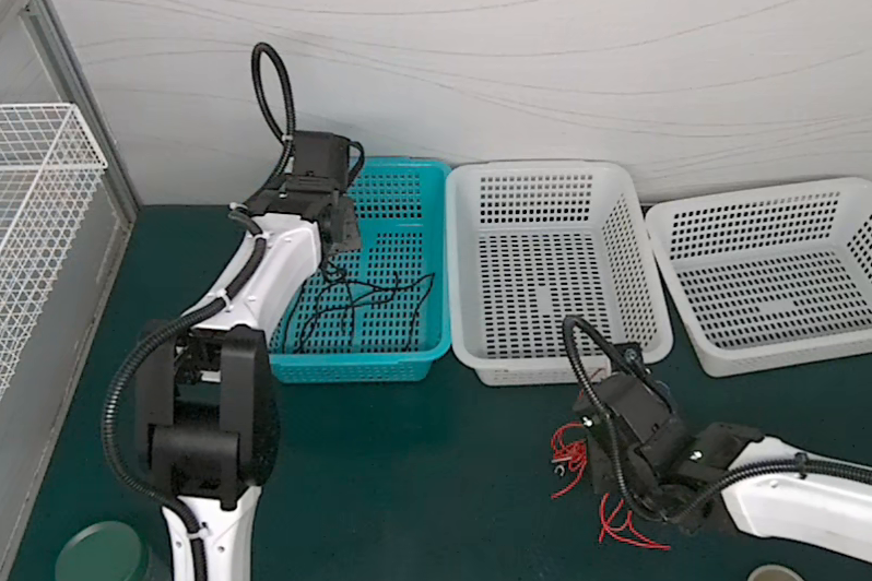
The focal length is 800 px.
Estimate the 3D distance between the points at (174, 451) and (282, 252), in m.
0.192
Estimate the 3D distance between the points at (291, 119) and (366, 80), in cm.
32.1
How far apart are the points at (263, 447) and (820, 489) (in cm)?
41.1
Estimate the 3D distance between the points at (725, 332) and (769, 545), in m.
0.443
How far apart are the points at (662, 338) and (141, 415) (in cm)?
60.1
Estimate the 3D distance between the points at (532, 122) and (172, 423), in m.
0.753
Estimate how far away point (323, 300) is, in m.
1.047
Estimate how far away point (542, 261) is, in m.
0.835
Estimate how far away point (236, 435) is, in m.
0.599
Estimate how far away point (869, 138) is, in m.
1.174
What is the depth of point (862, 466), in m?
0.565
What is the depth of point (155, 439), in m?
0.600
